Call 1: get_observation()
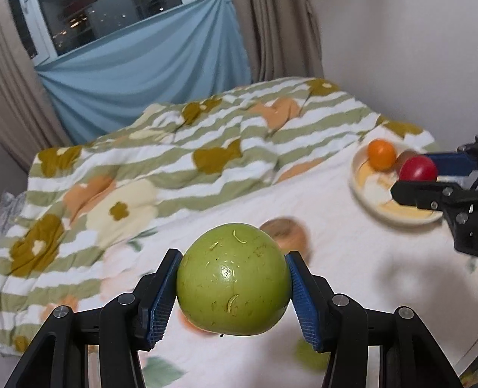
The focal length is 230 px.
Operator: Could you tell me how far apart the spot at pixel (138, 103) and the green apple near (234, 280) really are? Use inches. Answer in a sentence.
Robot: They're about 61.2 inches apart.
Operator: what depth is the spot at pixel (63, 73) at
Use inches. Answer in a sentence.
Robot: The spot at pixel (63, 73) sits about 39.6 inches away.
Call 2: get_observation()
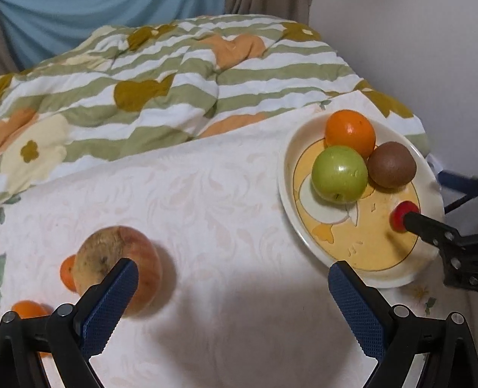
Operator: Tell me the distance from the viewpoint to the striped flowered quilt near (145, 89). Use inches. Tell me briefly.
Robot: Roughly 21.2 inches.
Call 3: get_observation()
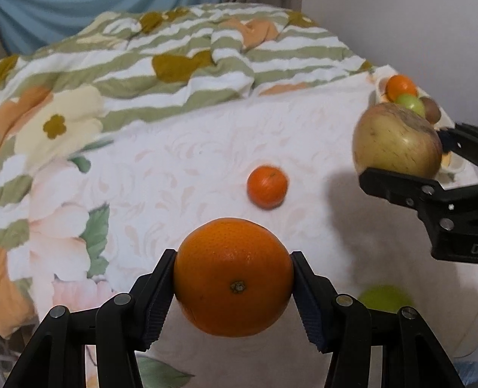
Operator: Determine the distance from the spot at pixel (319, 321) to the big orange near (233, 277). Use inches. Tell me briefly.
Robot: Straight line: 1.4 inches.
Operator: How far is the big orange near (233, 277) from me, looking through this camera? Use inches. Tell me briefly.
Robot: About 3.4 inches.
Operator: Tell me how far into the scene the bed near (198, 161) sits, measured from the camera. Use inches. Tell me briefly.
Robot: Looks like 8.9 inches.
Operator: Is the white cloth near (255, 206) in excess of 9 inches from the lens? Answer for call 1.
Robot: Yes.
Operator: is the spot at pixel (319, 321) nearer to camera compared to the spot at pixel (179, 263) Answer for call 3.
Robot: Yes.
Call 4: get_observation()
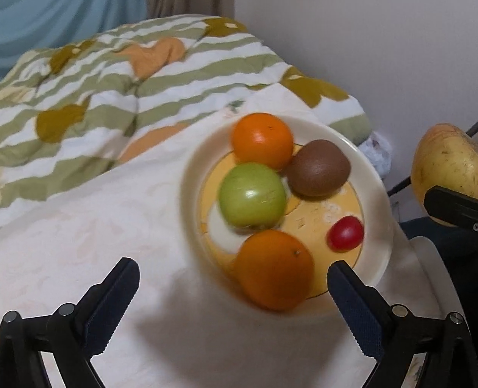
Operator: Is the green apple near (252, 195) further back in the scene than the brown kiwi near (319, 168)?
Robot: No.
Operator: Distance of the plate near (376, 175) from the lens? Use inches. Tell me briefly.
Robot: 8.3 inches or so.
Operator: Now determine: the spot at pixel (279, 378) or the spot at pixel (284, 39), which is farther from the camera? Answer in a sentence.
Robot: The spot at pixel (284, 39) lies farther out.
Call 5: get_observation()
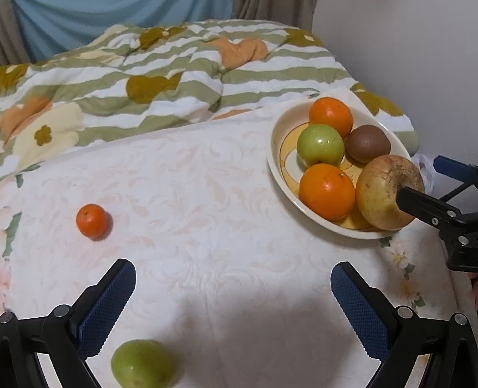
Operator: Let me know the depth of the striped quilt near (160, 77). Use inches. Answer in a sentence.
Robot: I'd say 24.8 inches.
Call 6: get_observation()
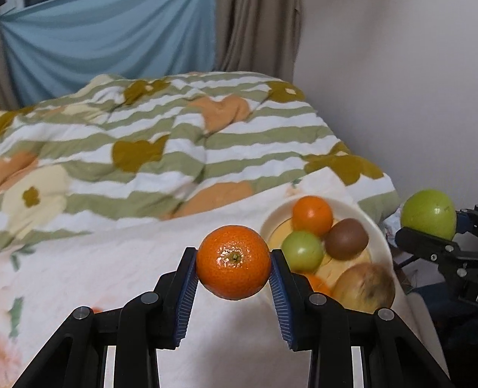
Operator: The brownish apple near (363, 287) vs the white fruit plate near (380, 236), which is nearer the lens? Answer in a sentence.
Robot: The brownish apple is closer to the camera.
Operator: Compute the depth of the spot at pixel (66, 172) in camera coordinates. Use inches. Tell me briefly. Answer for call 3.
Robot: Looks like 8.2 inches.
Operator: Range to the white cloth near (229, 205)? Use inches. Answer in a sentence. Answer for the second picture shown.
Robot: It's about 8.8 inches away.
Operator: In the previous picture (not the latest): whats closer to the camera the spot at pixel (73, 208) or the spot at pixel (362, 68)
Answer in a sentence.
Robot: It's the spot at pixel (73, 208).
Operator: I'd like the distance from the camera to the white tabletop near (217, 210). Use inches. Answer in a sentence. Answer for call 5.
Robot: The depth is 9.5 inches.
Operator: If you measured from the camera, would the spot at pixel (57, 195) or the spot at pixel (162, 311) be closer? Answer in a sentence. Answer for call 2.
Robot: The closer one is the spot at pixel (162, 311).
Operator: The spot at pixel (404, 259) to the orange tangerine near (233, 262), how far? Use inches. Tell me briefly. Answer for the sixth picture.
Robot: Around 36.2 inches, point to point.
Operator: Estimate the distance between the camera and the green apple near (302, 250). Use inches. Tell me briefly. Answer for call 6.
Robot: Looks like 9.9 inches.
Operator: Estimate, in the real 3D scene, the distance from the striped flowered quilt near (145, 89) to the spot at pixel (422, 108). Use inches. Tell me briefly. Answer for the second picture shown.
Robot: Looks like 34.4 inches.
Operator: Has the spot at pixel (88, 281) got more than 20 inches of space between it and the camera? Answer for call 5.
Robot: No.
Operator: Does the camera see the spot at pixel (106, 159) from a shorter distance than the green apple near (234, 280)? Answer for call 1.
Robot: No.
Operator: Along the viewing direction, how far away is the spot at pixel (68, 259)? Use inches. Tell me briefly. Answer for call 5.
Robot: Estimated at 7.9 inches.
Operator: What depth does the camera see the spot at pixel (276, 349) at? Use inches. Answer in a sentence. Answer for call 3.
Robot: It's roughly 6.1 inches from the lens.
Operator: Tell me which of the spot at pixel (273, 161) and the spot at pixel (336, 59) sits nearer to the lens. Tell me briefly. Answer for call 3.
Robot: Should be the spot at pixel (273, 161).
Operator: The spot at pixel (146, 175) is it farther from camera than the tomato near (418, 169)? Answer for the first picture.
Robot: Yes.
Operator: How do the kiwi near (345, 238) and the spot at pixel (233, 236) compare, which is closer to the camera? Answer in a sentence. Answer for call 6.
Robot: That would be the spot at pixel (233, 236).
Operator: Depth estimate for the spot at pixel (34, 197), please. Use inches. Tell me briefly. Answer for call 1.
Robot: Estimated at 29.7 inches.
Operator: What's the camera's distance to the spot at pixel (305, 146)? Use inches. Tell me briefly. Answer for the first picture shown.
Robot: Roughly 30.7 inches from the viewpoint.
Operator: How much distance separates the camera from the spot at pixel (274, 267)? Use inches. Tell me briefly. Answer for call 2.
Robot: 7.7 inches.
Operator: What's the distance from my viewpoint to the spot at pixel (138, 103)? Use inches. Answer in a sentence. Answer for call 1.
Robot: It's about 53.1 inches away.
